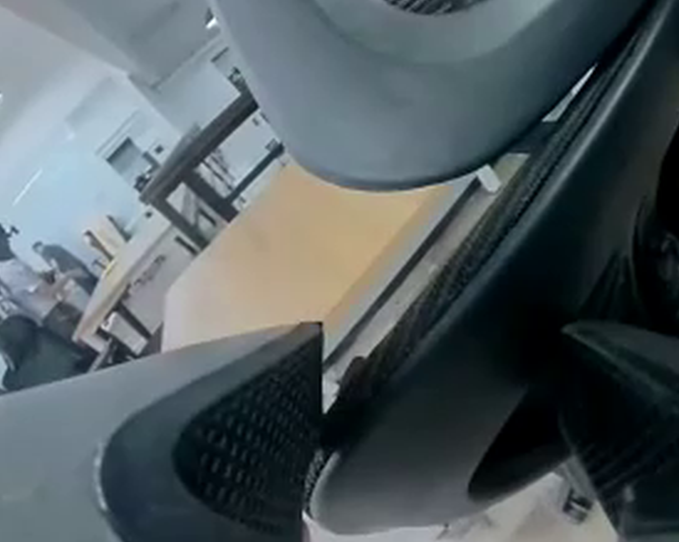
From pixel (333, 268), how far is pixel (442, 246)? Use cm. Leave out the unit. 113.1
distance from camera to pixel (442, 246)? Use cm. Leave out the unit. 169.8
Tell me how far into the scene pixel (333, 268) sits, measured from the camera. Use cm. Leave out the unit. 67.7
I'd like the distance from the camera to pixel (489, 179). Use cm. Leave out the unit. 156.9
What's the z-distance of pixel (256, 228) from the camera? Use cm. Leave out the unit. 112.4
